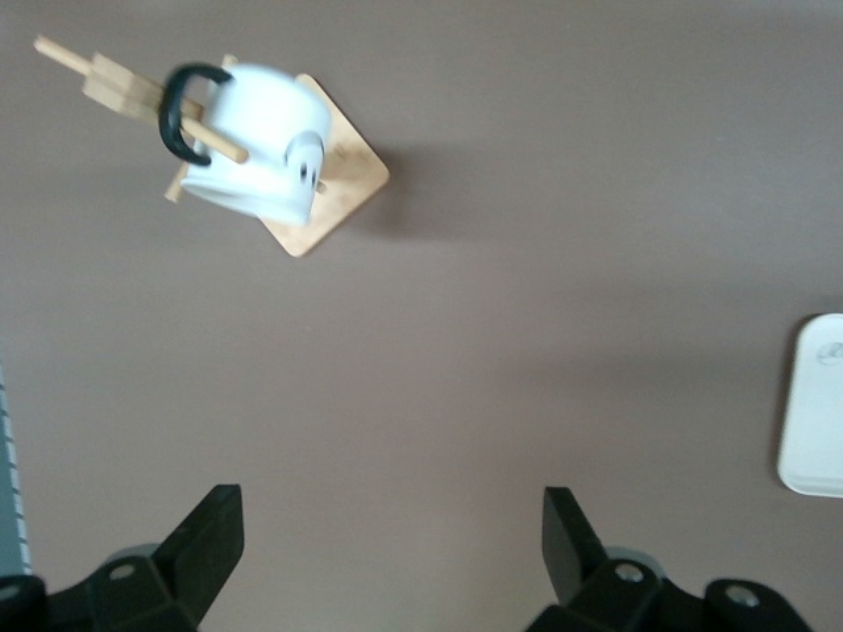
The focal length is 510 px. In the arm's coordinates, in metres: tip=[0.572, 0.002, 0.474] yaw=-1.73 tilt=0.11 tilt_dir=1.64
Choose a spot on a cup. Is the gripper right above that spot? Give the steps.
Cup: at (258, 108)
Going straight down, the gripper lands at: (459, 327)
Error right in the image ≈ -0.116 m
Error up in the image ≈ 0.184 m
Image right, in the arm's axes = (cos(yaw), sin(yaw)) = (cos(-1.73), sin(-1.73)) = (-0.159, -0.987)
Image up, in the arm's axes = (-sin(yaw), cos(yaw)) = (0.987, -0.159)
Move = error right × image right + error up × image up = -0.116 × (-0.159, -0.987) + 0.184 × (0.987, -0.159) = (0.200, 0.085) m
Target = tip + move = (0.572, 0.002) + (0.200, 0.085) = (0.772, 0.087) m
Length of the move = √(0.200² + 0.085²) = 0.217 m
Lined up (within 0.02 m)? 0.217 ≥ 0.02, so no
